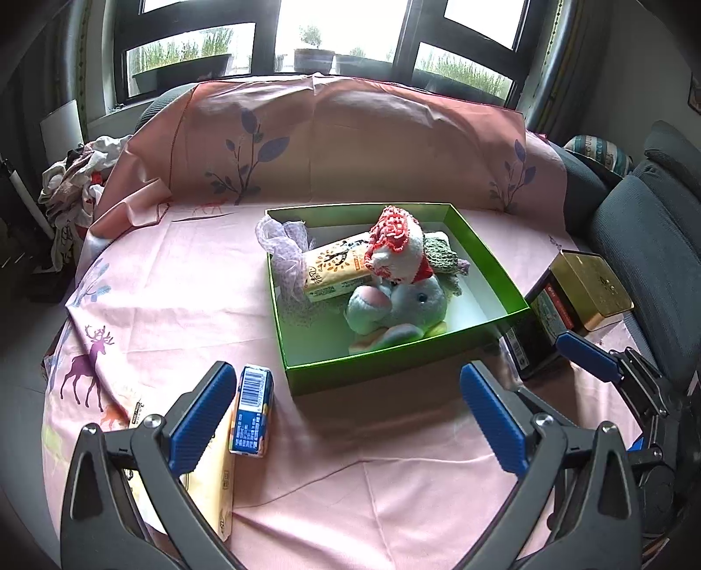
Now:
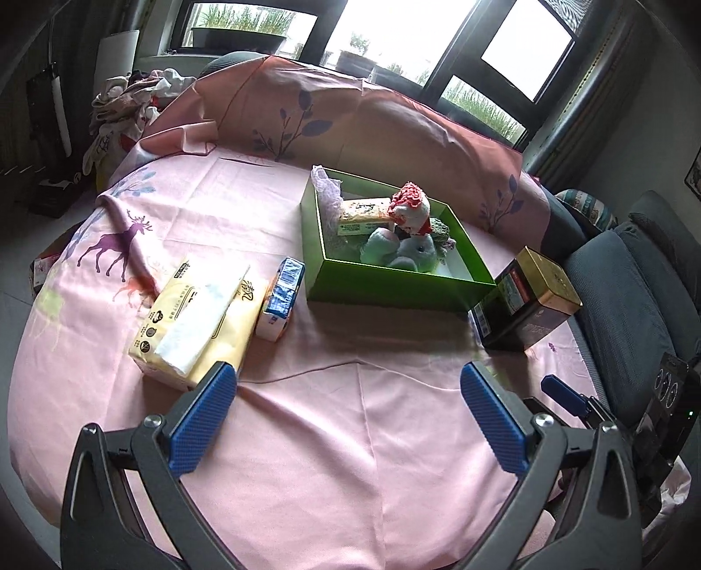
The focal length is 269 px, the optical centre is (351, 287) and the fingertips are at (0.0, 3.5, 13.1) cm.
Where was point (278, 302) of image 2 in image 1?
[244, 435]
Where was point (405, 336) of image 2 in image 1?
[421, 408]
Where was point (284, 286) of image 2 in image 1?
[248, 411]
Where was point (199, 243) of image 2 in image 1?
[161, 349]
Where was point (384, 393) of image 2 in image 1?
[400, 488]
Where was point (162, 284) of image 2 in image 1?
[134, 411]
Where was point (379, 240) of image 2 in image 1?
[361, 308]
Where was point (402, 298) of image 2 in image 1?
[411, 363]
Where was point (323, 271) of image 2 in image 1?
[293, 376]
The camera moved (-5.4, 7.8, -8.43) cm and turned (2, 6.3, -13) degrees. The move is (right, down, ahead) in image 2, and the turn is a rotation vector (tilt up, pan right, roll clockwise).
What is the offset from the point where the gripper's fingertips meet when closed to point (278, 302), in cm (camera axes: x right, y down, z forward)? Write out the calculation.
In image 1: (244, 435)
Lens distortion: too large to triangulate
Depth ≈ 23.6 cm
Right of the camera ≈ -6.6 cm
Down from the camera ≈ 1.4 cm
From the fingertips = (right, down, depth) - fingertips = (-6.6, 1.4, 23.6) - (0.0, 3.5, 13.1) = (-6.6, -2.1, 10.5) cm
Between the fingers? no
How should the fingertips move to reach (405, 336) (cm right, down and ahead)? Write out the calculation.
In image 1: (421, 408)
Lens distortion: too large to triangulate
Depth ≈ 33.0 cm
Right of the camera ≈ 6.8 cm
Down from the camera ≈ 6.2 cm
From the fingertips = (right, down, depth) - fingertips = (6.8, 6.2, 33.0) - (0.0, 3.5, 13.1) = (6.8, 2.7, 19.9) cm
Between the fingers? no
